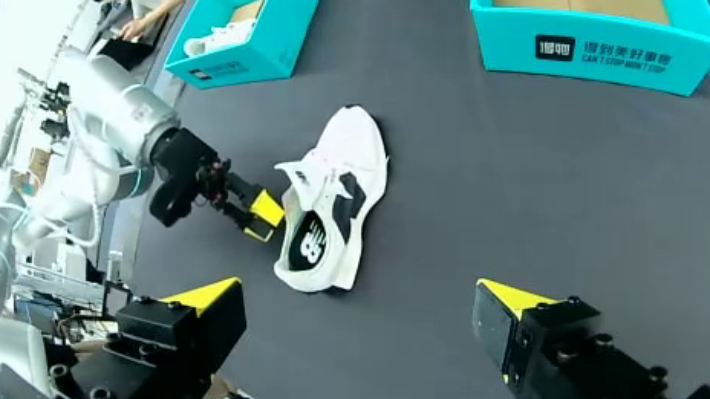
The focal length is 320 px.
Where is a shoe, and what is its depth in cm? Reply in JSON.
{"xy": [329, 197], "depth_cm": 42.2}
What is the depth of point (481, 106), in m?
0.455
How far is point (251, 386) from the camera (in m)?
0.490
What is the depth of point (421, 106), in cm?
50.0
